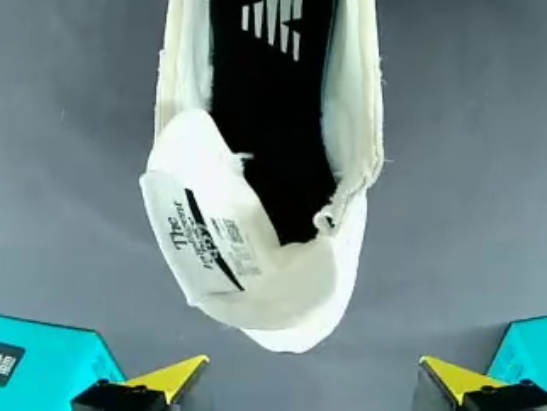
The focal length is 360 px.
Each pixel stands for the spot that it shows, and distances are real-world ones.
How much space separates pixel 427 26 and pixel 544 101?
10.1 cm

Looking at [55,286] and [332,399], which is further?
[332,399]

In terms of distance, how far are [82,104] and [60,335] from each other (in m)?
0.246

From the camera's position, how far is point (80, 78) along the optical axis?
8.33 inches

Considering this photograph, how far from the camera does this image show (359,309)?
0.916 feet

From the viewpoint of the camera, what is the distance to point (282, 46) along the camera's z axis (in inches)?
6.47

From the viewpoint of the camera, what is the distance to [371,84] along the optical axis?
111 mm

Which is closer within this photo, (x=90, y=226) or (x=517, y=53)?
(x=517, y=53)

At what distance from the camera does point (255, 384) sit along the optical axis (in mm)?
338

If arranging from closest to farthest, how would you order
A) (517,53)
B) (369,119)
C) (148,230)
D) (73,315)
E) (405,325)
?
(369,119) < (517,53) < (148,230) < (405,325) < (73,315)

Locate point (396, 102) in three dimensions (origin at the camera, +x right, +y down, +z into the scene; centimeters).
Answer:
(7.4, -6.4, 20.4)

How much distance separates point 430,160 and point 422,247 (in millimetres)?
68

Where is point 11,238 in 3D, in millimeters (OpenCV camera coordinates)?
(-259, 27, 282)

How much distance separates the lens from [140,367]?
0.344 metres

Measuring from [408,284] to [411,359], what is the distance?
0.324ft

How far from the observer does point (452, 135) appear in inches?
8.19

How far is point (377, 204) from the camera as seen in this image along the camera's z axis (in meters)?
0.235

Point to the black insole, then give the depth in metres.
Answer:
(277, 65), 0.169 metres
